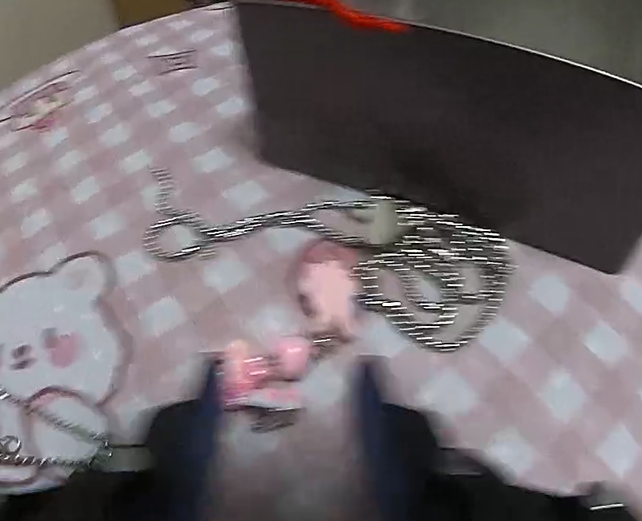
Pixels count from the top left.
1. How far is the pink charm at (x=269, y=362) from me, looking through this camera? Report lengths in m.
0.135 m
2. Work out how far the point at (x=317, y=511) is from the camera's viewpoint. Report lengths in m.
0.110 m
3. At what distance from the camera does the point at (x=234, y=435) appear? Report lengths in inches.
4.8 in
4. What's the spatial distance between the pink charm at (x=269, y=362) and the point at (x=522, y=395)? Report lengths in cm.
7.1 cm
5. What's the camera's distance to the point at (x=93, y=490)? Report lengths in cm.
7.0 cm
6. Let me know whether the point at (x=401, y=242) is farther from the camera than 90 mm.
yes
